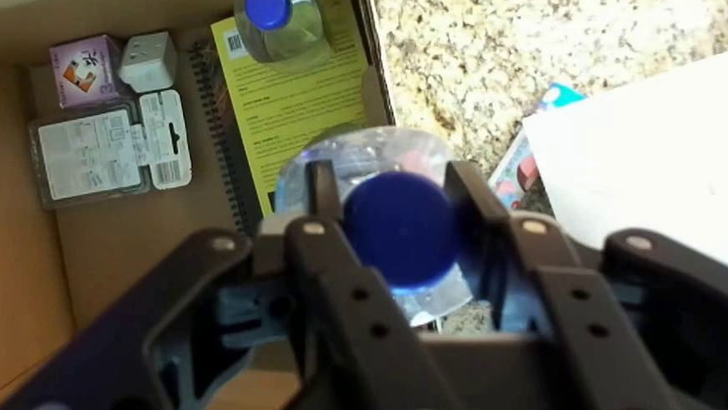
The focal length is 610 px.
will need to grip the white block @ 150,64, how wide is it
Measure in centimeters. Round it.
6 cm
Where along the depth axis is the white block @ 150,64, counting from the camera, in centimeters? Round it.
59 cm
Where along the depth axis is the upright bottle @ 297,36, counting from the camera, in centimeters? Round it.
44 cm
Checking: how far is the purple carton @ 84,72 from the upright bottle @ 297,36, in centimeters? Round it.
25 cm
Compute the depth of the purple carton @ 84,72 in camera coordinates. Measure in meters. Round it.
0.60 m
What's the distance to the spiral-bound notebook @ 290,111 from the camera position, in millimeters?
591 mm
